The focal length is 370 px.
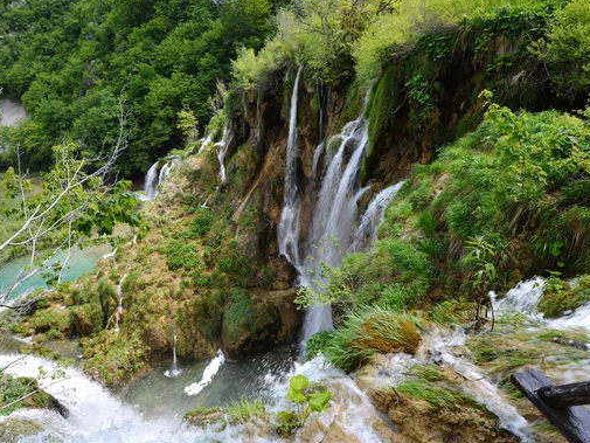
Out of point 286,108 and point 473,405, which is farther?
point 286,108

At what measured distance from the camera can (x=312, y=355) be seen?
5.76 metres

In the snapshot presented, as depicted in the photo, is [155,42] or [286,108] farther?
[155,42]

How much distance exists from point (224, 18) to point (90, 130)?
14.0 metres

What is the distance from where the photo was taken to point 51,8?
52626mm

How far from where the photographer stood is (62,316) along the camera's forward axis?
1481 centimetres

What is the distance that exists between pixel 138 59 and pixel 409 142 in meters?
31.9

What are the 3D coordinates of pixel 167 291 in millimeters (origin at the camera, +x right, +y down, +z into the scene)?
(-5052, 2776, 14575)

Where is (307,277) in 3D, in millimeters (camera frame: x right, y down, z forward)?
(475, 2091, 13800)

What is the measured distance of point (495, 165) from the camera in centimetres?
537

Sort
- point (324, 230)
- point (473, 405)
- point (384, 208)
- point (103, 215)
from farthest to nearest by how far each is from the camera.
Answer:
1. point (324, 230)
2. point (384, 208)
3. point (103, 215)
4. point (473, 405)

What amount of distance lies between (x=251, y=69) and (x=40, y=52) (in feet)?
148

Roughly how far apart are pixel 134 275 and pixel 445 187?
13.2 meters

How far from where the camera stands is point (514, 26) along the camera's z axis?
7196 mm

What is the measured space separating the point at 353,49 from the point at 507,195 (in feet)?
26.6

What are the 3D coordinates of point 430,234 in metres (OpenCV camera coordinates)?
(2.22, 0.21, 6.09)

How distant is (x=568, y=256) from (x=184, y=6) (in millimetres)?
40299

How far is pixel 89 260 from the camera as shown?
20.5m

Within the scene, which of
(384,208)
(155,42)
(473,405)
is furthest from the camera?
(155,42)

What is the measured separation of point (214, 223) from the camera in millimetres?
18335

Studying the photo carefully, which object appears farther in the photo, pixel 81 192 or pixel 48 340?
pixel 48 340

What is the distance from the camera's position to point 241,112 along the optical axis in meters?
19.1

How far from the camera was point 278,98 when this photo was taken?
16.2m
